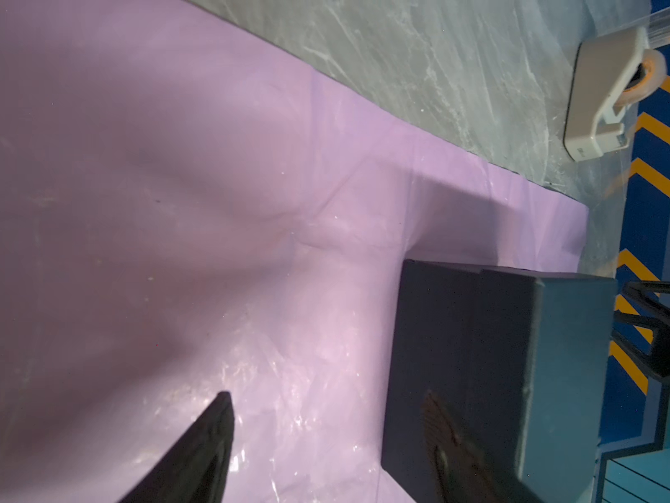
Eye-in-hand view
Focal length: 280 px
The box at pixel [481, 348] appears at a camera distance of 136 mm.
The paper at pixel [198, 175] appears at a camera distance of 107 mm.
Between the beige tape dispenser at pixel [598, 95] and the spot at pixel [161, 449], the one lying at greater depth is the beige tape dispenser at pixel [598, 95].
